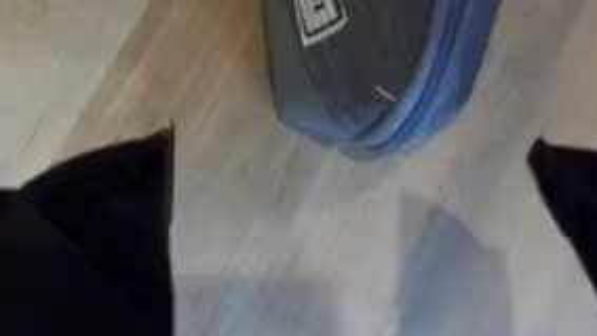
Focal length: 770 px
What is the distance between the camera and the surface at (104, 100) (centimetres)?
29.3 centimetres
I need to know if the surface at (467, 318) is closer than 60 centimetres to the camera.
yes
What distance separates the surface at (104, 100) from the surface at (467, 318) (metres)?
0.161 metres
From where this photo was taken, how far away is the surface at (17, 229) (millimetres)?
131 millimetres
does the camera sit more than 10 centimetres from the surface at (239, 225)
yes
